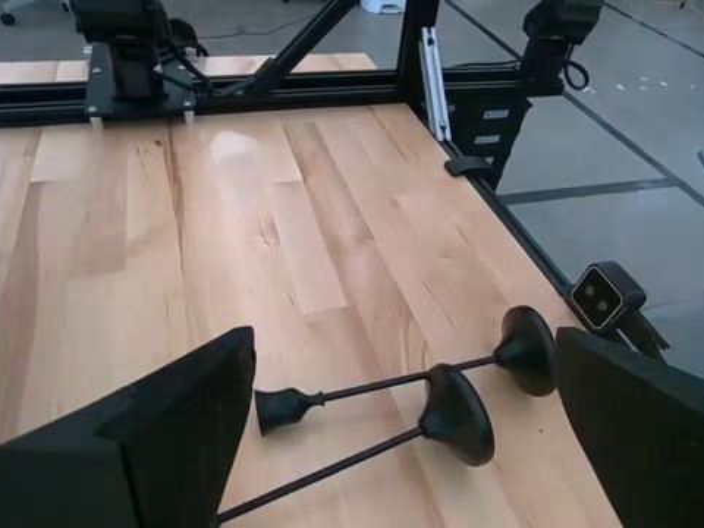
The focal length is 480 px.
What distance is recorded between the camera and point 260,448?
320 millimetres

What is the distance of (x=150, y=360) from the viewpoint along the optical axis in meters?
0.361

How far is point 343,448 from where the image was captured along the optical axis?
32.6 centimetres

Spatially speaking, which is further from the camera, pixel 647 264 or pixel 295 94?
pixel 647 264

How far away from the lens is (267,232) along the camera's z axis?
1.554 ft

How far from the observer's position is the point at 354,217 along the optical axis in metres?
0.503

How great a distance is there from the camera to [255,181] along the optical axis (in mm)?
532

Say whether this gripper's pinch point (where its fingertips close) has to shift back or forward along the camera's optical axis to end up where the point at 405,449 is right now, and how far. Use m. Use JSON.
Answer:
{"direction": "forward", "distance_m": 0.220}

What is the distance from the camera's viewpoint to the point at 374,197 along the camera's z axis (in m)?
0.533

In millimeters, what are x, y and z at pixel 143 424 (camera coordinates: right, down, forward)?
(-28, 21, 63)

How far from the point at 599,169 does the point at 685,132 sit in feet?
2.651

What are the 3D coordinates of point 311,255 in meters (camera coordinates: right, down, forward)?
(-0.038, -0.008, 0.457)

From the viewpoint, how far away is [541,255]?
48.1 centimetres

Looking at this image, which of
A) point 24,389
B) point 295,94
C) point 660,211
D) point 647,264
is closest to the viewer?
point 24,389

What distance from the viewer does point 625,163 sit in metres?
2.161

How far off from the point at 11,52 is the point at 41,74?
7.816 ft

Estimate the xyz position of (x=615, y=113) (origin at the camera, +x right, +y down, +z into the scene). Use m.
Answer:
(1.439, -0.822, 2.539)

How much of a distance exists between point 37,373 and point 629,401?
38.6 cm

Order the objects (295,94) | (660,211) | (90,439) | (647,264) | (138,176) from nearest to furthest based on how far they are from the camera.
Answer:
(90,439), (138,176), (295,94), (647,264), (660,211)

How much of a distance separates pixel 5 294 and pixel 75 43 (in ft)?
9.117

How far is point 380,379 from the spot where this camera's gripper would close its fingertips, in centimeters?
26.7

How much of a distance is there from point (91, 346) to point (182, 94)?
14.69 inches

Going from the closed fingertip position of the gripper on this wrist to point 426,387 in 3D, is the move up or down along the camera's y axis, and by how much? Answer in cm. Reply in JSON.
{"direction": "down", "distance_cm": 6.6}

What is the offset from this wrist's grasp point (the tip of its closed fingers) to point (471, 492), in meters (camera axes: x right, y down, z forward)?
(0.066, 0.132, 0.203)

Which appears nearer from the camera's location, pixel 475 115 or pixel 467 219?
pixel 467 219

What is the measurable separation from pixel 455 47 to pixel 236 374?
3181mm

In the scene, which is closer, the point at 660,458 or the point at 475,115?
the point at 660,458
